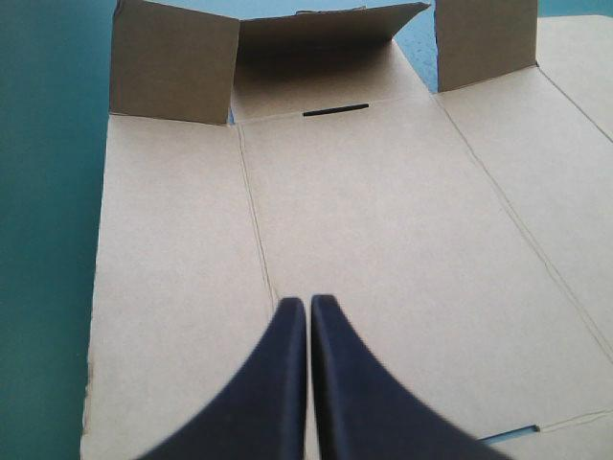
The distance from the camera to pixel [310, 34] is 0.434 m.
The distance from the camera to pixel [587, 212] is 0.338 m.
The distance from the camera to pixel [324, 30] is 0.428 m.
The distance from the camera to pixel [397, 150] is 0.387 m.
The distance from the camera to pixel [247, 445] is 0.061 m.
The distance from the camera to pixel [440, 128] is 0.405 m.
